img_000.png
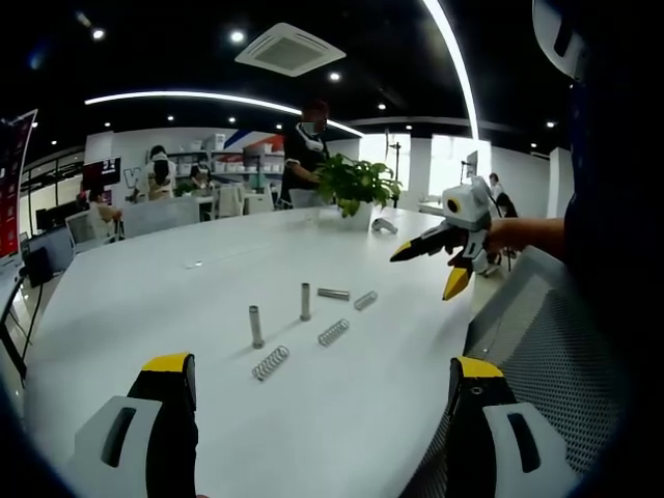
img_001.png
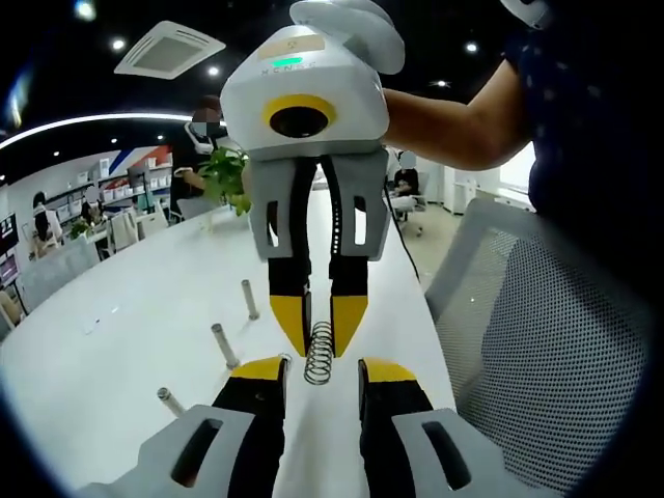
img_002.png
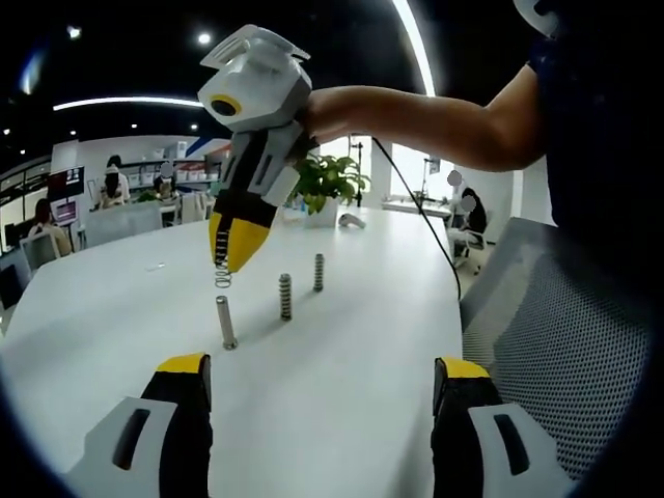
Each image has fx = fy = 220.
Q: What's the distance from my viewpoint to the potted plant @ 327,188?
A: 2.7 ft
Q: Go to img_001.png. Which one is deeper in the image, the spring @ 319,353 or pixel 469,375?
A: pixel 469,375
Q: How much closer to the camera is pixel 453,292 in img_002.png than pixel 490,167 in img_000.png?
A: 10.8 ft
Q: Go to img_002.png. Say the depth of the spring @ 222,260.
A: 0.6 ft
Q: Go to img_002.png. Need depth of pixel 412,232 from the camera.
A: 2.9 ft
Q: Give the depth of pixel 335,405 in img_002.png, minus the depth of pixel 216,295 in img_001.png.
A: -0.7 ft
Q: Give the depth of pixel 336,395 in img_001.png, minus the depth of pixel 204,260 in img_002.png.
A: -0.9 ft
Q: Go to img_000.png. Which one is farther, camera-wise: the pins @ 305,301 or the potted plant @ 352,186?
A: the potted plant
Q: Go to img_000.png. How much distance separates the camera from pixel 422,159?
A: 15.6 ft
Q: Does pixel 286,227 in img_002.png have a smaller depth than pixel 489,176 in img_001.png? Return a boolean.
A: true
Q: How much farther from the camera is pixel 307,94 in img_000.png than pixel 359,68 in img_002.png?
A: 3.4 ft
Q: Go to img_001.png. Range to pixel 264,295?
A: 1.1 ft
